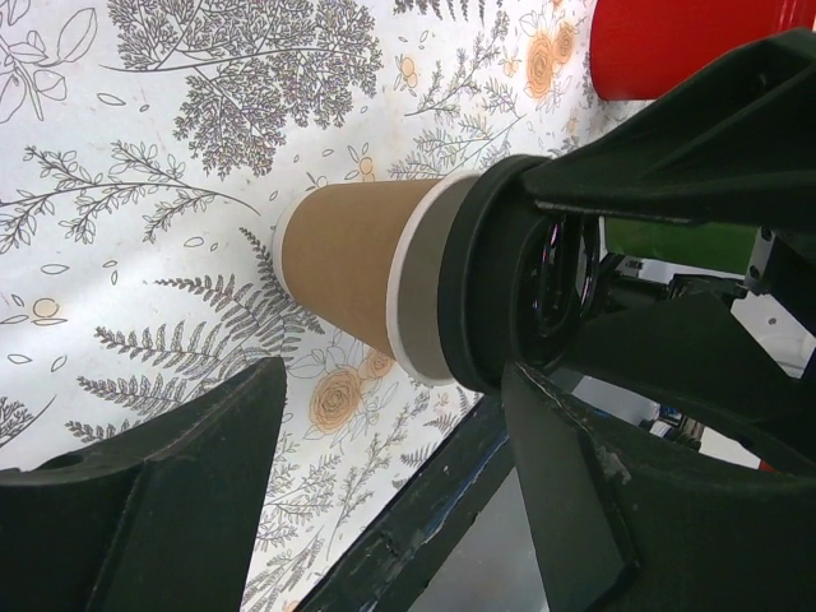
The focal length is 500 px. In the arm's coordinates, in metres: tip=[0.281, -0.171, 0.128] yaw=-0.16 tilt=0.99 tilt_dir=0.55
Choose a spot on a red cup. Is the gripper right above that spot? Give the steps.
Red cup: at (650, 45)
Spot straight below the gripper: (204, 302)
Offset right in the picture: about 0.368 m
Offset up in the picture: about 0.150 m
Picture right, in the arm's axes = (cos(yaw), sin(yaw)) = (cos(-0.16), sin(-0.16)) = (0.987, -0.159)
Picture up, in the arm's axes = (-sin(yaw), cos(yaw)) = (0.159, 0.987)
Move = offset right * picture right + offset up * picture up = 0.368 * (0.987, -0.159) + 0.150 * (0.159, 0.987) = (0.387, 0.090) m
Target = tip + move = (0.281, -0.171) + (0.387, 0.090) = (0.668, -0.081) m
Distance to move = sqrt(0.387^2 + 0.090^2) = 0.397 m
Lined up (within 0.02 m)? 0.397 >= 0.02, so no
